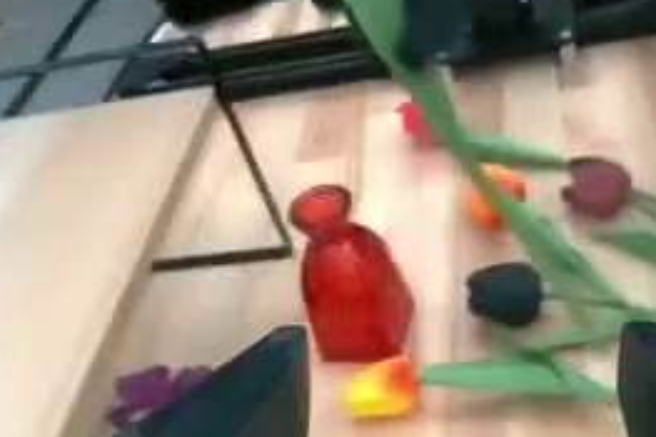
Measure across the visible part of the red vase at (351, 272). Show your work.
Actual size ≈ 5.4 cm
Opposite edges: (303, 286), (392, 262)
Apparent size = √((392 - 303)² + (286 - 262)²) = 92 px
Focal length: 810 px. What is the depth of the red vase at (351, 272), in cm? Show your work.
Distance from the camera = focal length × actual size / apparent size = 810 × 5.4 / 92 = 47.5 cm
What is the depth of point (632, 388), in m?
0.101
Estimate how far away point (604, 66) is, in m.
0.677
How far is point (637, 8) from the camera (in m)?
0.681
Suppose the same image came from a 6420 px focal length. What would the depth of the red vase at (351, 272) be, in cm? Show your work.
Distance from the camera = focal length × actual size / apparent size = 6420 × 5.4 / 92 = 376.8 cm
